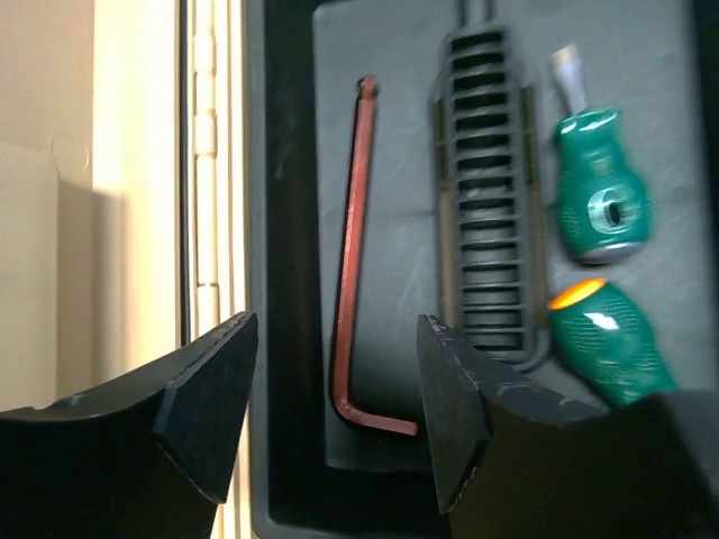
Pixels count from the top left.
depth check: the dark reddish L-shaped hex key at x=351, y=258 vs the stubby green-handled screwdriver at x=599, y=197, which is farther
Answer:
dark reddish L-shaped hex key
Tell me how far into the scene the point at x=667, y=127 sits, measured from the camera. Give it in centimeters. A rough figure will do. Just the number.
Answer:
18
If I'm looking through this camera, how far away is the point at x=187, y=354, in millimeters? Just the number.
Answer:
104
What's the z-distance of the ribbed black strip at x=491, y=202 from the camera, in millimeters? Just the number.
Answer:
161
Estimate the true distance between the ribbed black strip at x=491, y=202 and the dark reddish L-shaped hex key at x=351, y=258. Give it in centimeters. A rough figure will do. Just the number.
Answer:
8
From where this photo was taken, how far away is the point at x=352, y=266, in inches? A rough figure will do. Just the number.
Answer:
9
